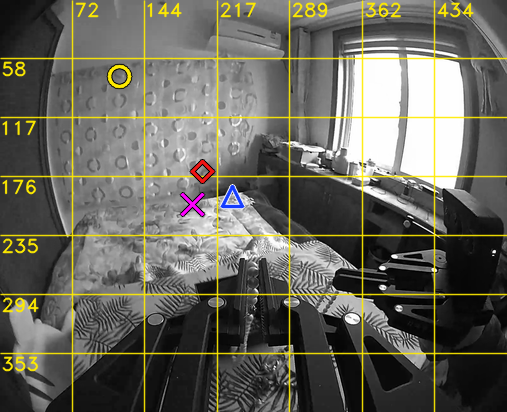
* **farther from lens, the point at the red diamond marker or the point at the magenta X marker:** point at the red diamond marker
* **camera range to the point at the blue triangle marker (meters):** 1.58
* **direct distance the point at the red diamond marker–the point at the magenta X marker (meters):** 0.79
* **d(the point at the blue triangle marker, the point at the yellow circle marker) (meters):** 1.70
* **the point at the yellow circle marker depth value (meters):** 1.18
